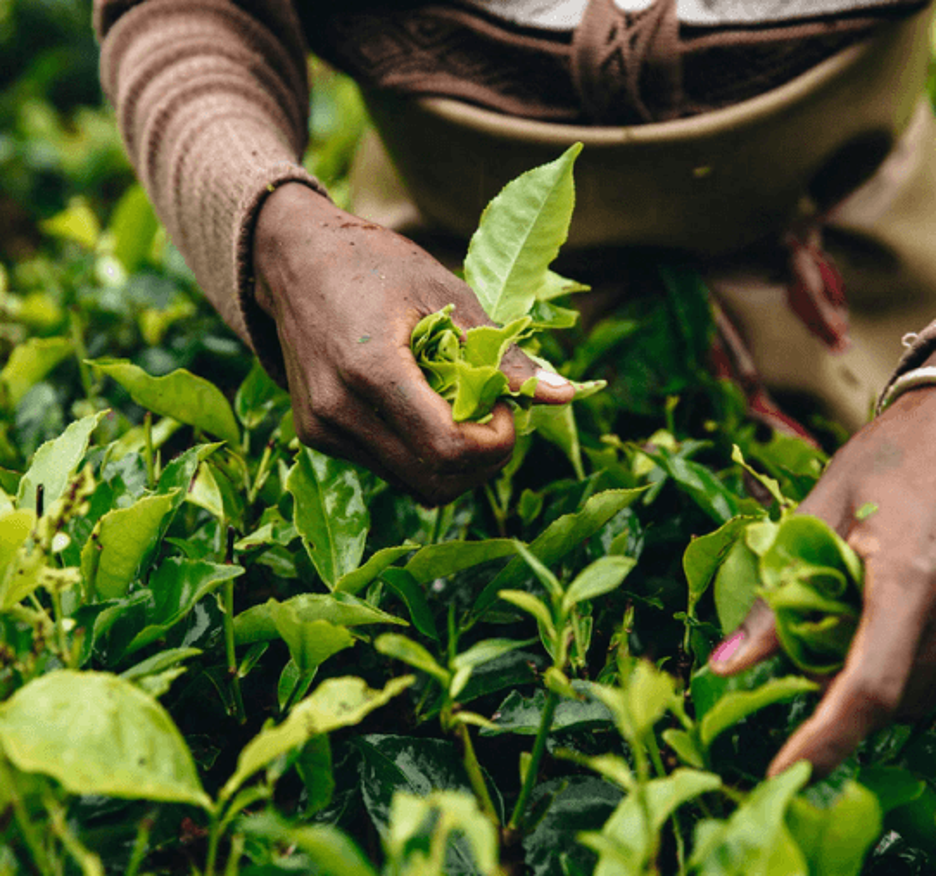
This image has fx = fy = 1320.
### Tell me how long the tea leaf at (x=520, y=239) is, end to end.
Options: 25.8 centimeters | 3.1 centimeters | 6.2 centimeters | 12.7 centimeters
6.2 centimeters

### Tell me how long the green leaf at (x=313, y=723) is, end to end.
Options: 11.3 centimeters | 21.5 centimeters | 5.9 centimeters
5.9 centimeters

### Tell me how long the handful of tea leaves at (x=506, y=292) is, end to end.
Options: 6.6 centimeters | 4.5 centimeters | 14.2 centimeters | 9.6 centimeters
9.6 centimeters

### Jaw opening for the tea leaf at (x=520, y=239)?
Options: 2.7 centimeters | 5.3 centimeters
2.7 centimeters

